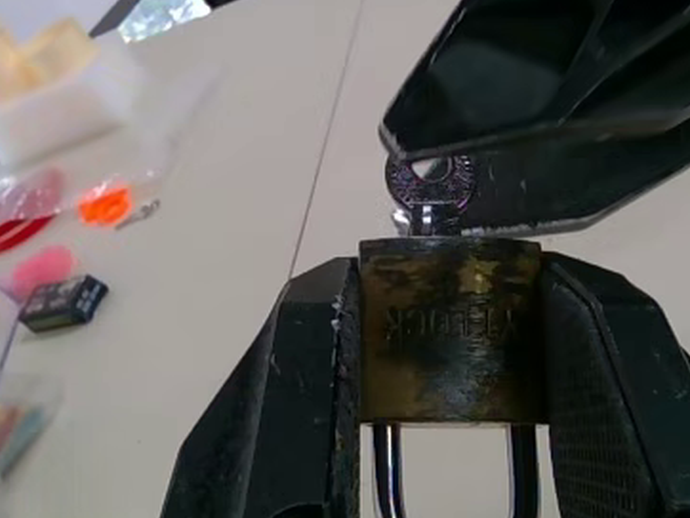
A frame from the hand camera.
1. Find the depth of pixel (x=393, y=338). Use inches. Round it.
I'd say 4 inches.
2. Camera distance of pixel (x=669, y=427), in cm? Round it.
Looks like 6 centimetres.
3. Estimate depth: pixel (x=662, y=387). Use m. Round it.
About 0.06 metres.
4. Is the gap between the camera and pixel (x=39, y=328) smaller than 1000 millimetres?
Yep.
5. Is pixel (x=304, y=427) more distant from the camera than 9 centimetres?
Nope.
